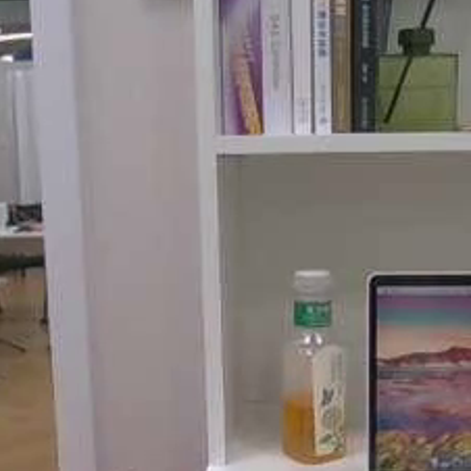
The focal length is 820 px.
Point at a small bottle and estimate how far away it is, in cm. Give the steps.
Position in the image: (313, 361)
Edge pixels: (314, 271), (314, 463)
Size in pixels = 463 - 271 = 192 px
True size: about 20.4 cm
Distance from the camera = focal length * true size / size in pixels = 820 * 20.4 / 192 = 87.1 cm
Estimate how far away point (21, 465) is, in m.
2.993
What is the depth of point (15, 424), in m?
3.459
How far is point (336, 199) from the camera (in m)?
1.061
